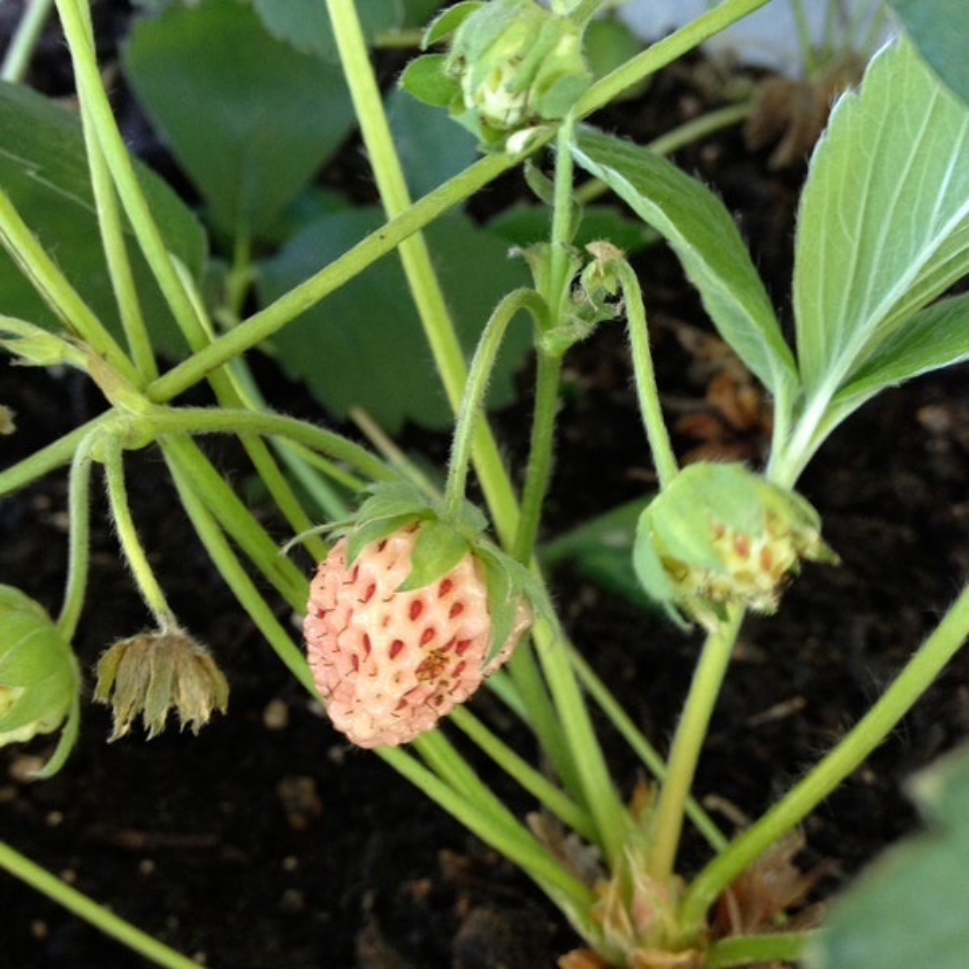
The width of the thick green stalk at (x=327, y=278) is 0.003 m.
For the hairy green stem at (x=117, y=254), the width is 0.003 m.
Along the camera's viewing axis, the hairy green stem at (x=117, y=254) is 0.243 m out.
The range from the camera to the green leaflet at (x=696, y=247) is 0.227 m.
